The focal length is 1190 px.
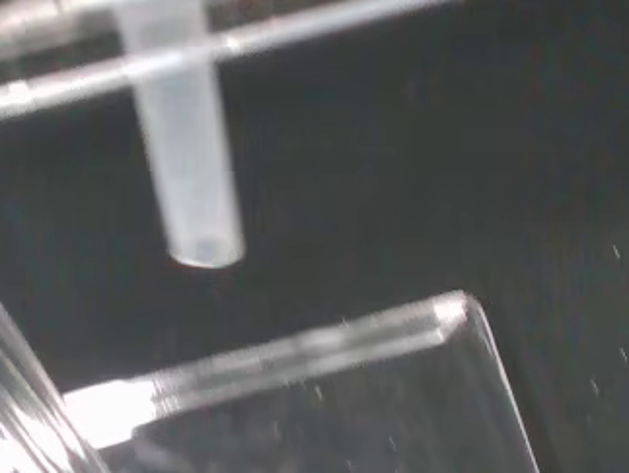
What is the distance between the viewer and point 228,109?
38.0 cm

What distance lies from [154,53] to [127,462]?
19.0cm

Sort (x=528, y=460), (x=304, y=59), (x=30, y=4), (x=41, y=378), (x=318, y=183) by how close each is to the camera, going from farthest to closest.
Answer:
(x=304, y=59) > (x=318, y=183) > (x=528, y=460) > (x=41, y=378) > (x=30, y=4)

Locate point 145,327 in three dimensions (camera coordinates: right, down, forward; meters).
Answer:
(-0.047, 0.026, 0.329)

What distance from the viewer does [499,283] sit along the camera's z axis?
31.6 centimetres

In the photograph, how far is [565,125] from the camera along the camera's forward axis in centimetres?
34.7

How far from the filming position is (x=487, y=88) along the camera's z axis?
36.3cm

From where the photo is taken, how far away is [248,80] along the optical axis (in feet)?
1.27

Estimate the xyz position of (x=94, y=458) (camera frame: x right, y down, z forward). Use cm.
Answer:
(-4.7, 4.7, 24.8)

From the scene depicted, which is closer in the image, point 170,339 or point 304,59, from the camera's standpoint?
point 170,339

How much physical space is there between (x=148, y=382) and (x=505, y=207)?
109 millimetres

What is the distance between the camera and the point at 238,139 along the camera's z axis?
37.1cm

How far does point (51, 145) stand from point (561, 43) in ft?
0.53

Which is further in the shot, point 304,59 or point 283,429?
point 304,59

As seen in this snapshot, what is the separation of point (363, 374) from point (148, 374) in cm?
5.9

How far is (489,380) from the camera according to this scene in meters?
0.29

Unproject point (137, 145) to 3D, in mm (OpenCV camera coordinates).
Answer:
(-56, -29, 377)

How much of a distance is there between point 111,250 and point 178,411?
6.6 cm

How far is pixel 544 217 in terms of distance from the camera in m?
0.33

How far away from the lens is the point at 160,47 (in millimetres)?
127

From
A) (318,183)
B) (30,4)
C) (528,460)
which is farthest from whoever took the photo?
(318,183)

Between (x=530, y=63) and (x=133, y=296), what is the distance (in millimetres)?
138

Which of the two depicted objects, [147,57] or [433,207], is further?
[433,207]
